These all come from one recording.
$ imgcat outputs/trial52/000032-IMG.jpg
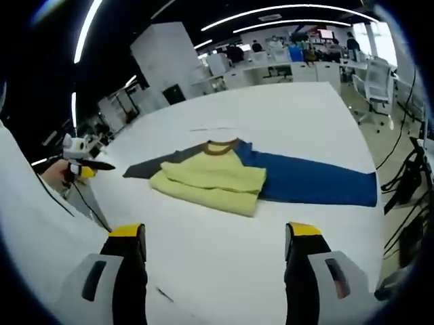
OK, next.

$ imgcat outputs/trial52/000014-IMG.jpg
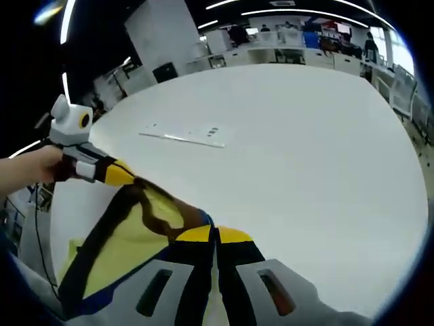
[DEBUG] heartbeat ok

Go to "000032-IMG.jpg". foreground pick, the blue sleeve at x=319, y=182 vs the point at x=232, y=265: The point at x=232, y=265.
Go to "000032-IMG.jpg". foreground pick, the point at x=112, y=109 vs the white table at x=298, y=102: The white table at x=298, y=102.
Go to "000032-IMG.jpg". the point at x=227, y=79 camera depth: 85.5 inches.
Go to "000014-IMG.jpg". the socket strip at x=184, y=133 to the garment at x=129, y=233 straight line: 8.3 inches.
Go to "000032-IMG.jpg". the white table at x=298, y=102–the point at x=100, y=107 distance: 250.3 inches.
